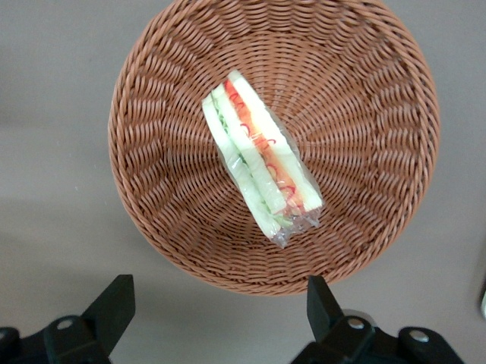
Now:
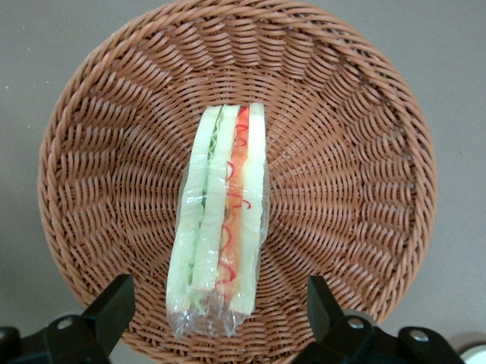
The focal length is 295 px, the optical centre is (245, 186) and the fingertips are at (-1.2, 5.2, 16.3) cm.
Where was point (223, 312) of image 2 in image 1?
[303, 214]
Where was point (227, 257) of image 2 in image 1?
[281, 180]
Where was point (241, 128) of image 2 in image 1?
[233, 97]
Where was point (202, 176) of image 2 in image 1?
[231, 146]
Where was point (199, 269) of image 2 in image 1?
[268, 199]
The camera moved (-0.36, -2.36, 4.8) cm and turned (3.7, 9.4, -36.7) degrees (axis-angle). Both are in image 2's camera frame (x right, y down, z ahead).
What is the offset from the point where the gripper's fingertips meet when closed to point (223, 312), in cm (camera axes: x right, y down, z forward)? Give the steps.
Match in image 1: (303, 214)
Lens distortion: small
Without the rotation = (303, 214) rotated by (-3.7, -9.4, 36.7) degrees = (223, 246)
Shift in y = 246 − 312 = -66 px
Pixels from centre = 246 − 186 = 60 px
Depth = (focal length × move down − pixels from centre × move ahead) ÷ shift = (295 × (-2.36) − 60 × 4.8) ÷ (-66) = (-696.2 − 288) ÷ (-66) = -984.2 ÷ (-66) = 14.9 cm
Right of the camera = (x − centre x) × depth ÷ focal length = (223 − 245) × 14.9 ÷ 295 = -1.1 cm
Down from the camera = (y − centre y) × depth ÷ focal length = (312 − 186) × 14.9 ÷ 295 = 6.4 cm
From the fingertips = (right, down, depth) − fingertips = (-1.1, 6.4, 14.9) − (-1.2, 5.2, 16.3) = (0.1, 1.2, -1.4) cm
Is that point where the fingertips would close? yes
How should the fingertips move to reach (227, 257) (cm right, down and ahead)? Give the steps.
Match in image 1: (281, 180)
Lens distortion: small
Without the rotation = (281, 180) rotated by (-3.7, -9.4, 36.7) degrees = (226, 205)
Shift in y = 205 − 257 = -52 px
Pixels from centre = 205 − 186 = 19 px
Depth = (focal length × move down − pixels from centre × move ahead) ÷ shift = (295 × (-2.36) − 19 × 4.8) ÷ (-52) = (-696.2 − 91.2) ÷ (-52) = -787.4 ÷ (-52) = 15.1 cm
Right of the camera = (x − centre x) × depth ÷ focal length = (227 − 245) × 15.1 ÷ 295 = -0.9 cm
Down from the camera = (y − centre y) × depth ÷ focal length = (257 − 186) × 15.1 ÷ 295 = 3.6 cm
From the fingertips = (right, down, depth) − fingertips = (-0.9, 3.6, 15.1) − (-1.2, 5.2, 16.3) = (0.3, -1.6, -1.2) cm
Is that point where the fingertips would close? maybe
